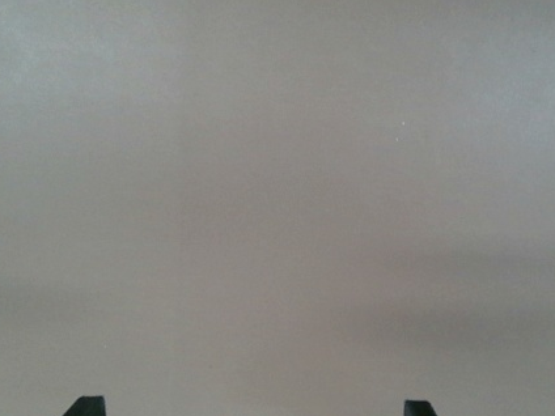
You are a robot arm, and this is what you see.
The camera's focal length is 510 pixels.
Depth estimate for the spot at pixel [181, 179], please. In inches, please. Looks like 23.0 in.
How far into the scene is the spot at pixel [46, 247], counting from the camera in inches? The spot at pixel [46, 247] sits about 23.5 in away.
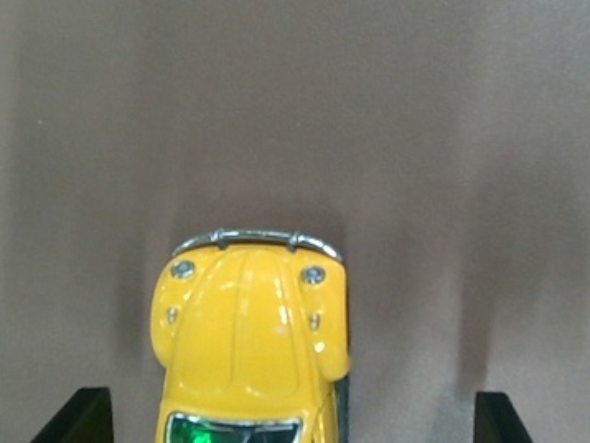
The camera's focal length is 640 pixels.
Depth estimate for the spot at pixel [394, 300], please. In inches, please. Looks like 6.5 in.
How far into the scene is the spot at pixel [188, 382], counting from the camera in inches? The spot at pixel [188, 382] sits about 5.7 in away.
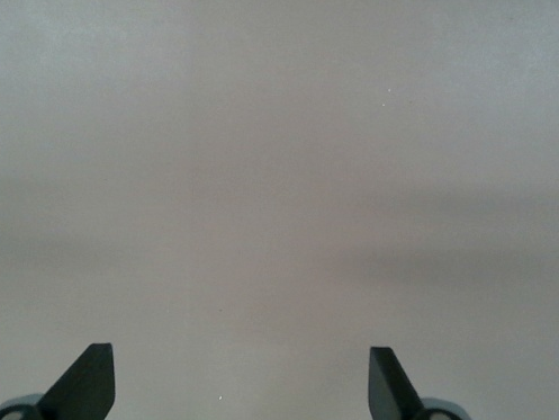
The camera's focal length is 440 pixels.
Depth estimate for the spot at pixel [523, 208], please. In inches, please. Looks like 22.8 in.
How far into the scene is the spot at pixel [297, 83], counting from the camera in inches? The spot at pixel [297, 83] sits about 21.2 in away.
